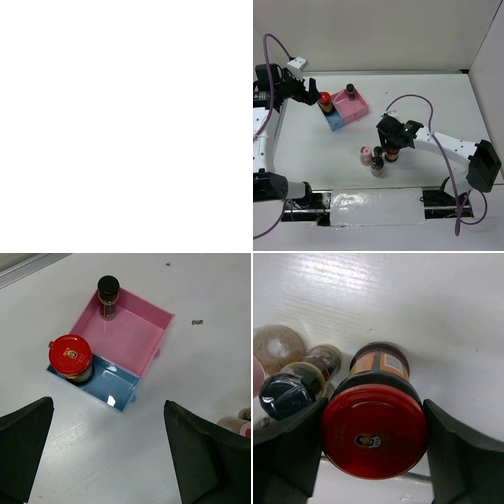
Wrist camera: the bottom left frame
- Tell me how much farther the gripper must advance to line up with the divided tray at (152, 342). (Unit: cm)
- 28.5 centimetres
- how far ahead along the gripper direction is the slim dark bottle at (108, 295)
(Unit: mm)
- 278 millimetres
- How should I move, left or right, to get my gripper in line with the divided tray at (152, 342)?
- right
